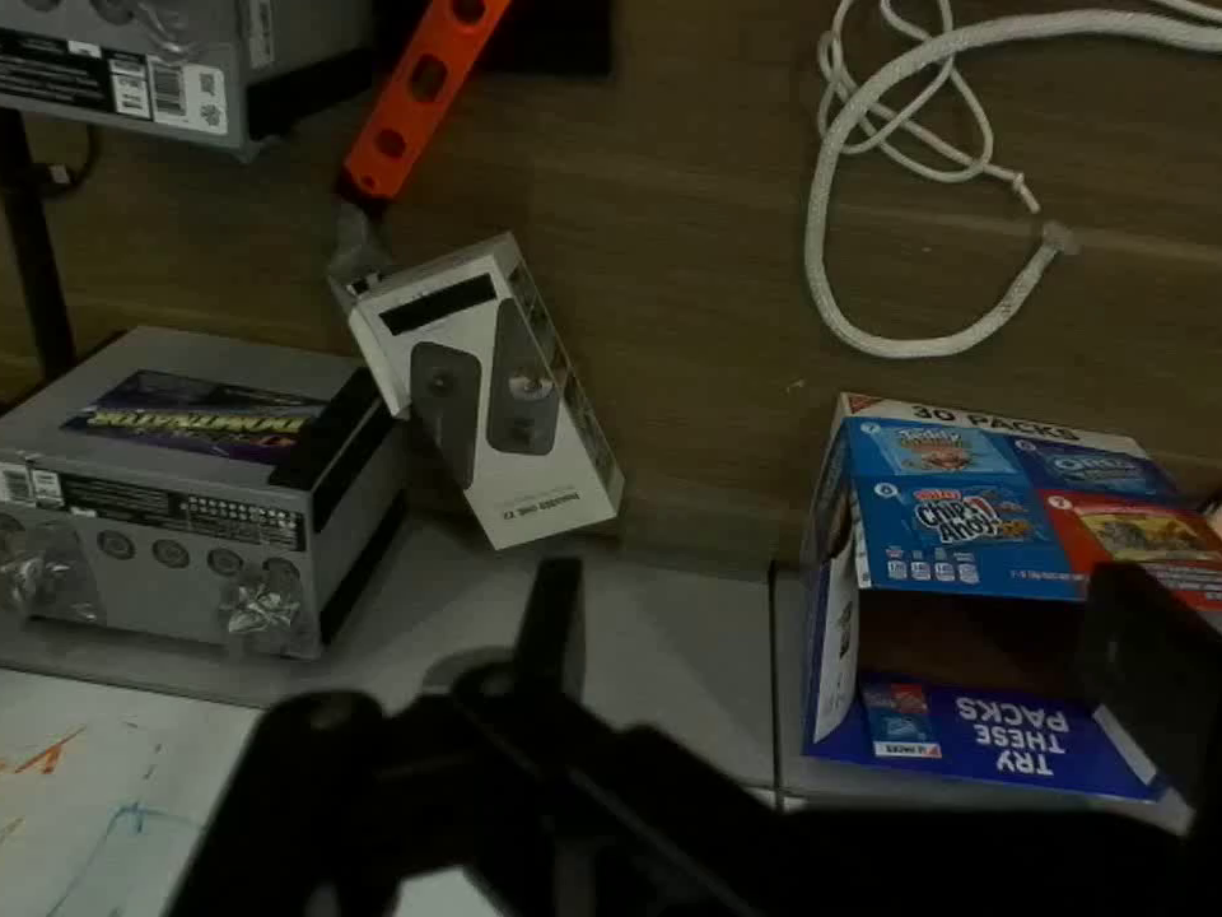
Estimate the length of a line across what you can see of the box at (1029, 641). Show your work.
True size ≈ 27.3 cm
Edges: (1009, 782), (1062, 426)
Size in the image = √((1062 − 1009)² + (782 − 426)²) = 360 px
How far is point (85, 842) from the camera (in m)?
0.547
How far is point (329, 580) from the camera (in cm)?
65.1
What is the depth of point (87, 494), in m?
0.596
